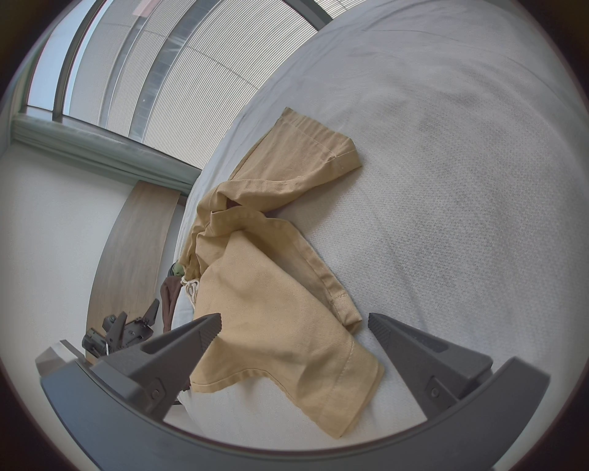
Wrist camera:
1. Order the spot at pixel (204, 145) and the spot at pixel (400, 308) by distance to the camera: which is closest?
the spot at pixel (400, 308)
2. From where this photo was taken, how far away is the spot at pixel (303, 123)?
18.1 cm
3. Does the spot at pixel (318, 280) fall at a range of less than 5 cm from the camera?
nope
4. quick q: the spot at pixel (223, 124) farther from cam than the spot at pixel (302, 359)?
yep
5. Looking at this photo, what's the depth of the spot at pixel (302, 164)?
16.1 cm
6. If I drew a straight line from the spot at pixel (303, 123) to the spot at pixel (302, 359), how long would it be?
24.4 cm
